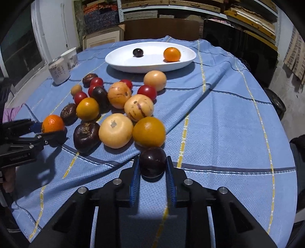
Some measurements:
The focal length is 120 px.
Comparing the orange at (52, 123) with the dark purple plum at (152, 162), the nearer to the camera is the dark purple plum.
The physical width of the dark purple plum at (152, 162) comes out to 3 cm.
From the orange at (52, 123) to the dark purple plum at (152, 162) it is 16 cm.
